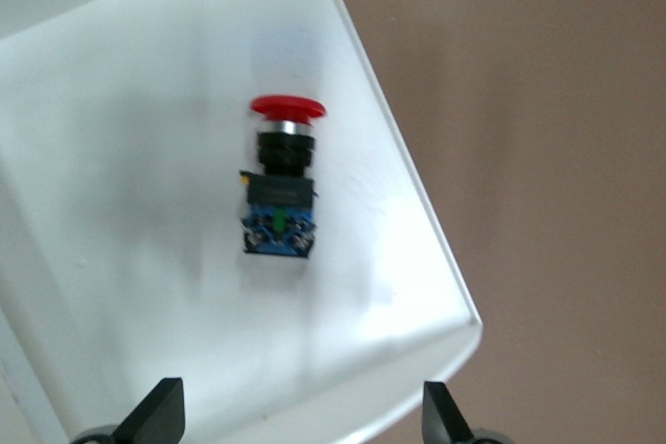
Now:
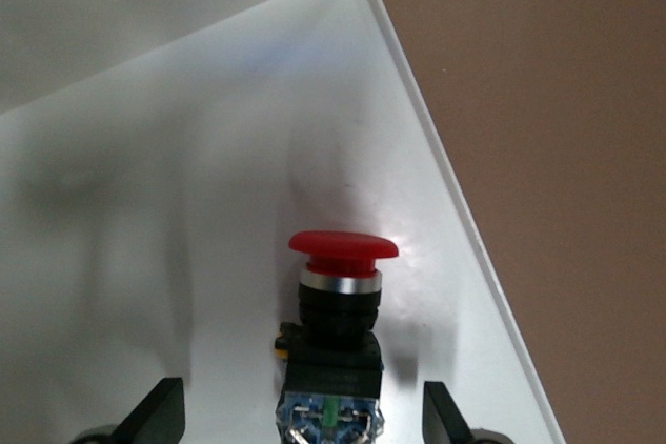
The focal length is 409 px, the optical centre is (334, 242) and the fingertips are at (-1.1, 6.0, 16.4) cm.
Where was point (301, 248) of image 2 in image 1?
[258, 106]
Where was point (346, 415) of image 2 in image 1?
[290, 223]
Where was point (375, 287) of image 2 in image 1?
[309, 133]
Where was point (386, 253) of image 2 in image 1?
[318, 110]
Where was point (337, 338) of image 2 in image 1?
[282, 167]
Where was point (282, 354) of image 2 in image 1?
[245, 180]
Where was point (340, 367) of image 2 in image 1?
[285, 186]
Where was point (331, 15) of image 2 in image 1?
out of view
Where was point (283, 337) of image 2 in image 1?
[246, 170]
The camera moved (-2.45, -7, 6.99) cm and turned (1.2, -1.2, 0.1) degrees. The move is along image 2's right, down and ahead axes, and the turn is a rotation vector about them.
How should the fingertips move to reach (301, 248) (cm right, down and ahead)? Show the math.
Match in image 1: (258, 106)
Lens distortion: small
Without the rotation = (258, 106) rotated by (-1.2, 1.2, -0.1) degrees = (267, 116)
Shift in y = 116 − 248 = -132 px
Pixels from centre = 116 − 242 = -126 px
Depth = (focal length × move down − pixels from centre × move ahead) ÷ shift = (409 × (-7) − (-126) × 6.99) ÷ (-132) = (-2863 − (-880.74)) ÷ (-132) = -1982.26 ÷ (-132) = 15.0 cm
Right of the camera = (x − centre x) × depth ÷ focal length = (301 − 334) × 15.0 ÷ 409 = -1.2 cm
Down from the camera = (y − centre y) × depth ÷ focal length = (248 − 242) × 15.0 ÷ 409 = 0.2 cm
Offset = (right, down, depth) − fingertips = (-1.2, 0.2, 15.0) − (-1.1, 6.0, 16.4) = (-0.1, -5.8, -1.4) cm
Between the fingers? no
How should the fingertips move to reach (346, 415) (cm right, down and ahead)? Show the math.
Match in image 1: (290, 223)
Lens distortion: small
Without the rotation = (290, 223) rotated by (-1.2, 1.2, -0.1) degrees = (299, 232)
Shift in y = 232 − 415 = -183 px
Pixels from centre = 232 − 242 = -10 px
Depth = (focal length × move down − pixels from centre × move ahead) ÷ shift = (409 × (-7) − (-10) × 6.99) ÷ (-183) = (-2863 − (-69.9)) ÷ (-183) = -2793.1 ÷ (-183) = 15.3 cm
Right of the camera = (x − centre x) × depth ÷ focal length = (346 − 334) × 15.3 ÷ 409 = 0.4 cm
Down from the camera = (y − centre y) × depth ÷ focal length = (415 − 242) × 15.3 ÷ 409 = 6.5 cm
Offset = (right, down, depth) − fingertips = (0.4, 6.5, 15.3) − (-1.1, 6.0, 16.4) = (1.5, 0.5, -1.1) cm
Between the fingers? yes
